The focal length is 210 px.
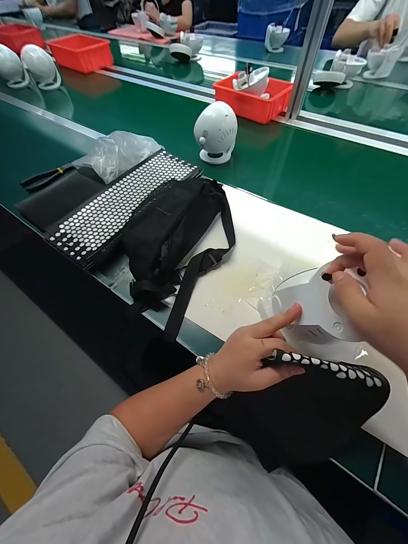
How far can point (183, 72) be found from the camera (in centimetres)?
107.3

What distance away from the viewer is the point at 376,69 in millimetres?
843

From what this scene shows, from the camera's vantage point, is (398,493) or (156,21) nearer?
(398,493)

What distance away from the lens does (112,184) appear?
0.494m

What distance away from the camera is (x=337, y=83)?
839 mm

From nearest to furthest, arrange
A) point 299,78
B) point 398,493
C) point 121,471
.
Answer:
point 121,471, point 398,493, point 299,78

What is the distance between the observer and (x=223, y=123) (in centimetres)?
51.7

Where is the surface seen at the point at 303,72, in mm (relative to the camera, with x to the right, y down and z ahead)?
(301, -607, 633)

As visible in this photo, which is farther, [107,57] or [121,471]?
[107,57]

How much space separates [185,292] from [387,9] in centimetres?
164.1

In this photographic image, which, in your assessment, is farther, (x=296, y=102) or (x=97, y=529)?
(x=296, y=102)

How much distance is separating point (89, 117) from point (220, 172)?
0.832 meters

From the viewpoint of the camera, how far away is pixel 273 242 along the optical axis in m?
0.442

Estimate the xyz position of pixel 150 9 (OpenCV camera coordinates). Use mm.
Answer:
(-316, -1564, 1238)

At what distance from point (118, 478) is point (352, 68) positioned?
134.1 cm

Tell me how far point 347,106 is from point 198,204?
3.358 feet

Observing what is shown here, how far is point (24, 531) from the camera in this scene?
0.535 feet

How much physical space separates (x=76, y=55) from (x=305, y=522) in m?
1.596

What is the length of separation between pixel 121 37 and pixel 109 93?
0.744 metres

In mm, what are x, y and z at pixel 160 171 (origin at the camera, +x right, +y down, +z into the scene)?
(-112, -259, 534)

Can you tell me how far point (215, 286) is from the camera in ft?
1.284

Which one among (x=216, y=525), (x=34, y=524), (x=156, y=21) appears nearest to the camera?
(x=34, y=524)

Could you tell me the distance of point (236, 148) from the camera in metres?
0.849
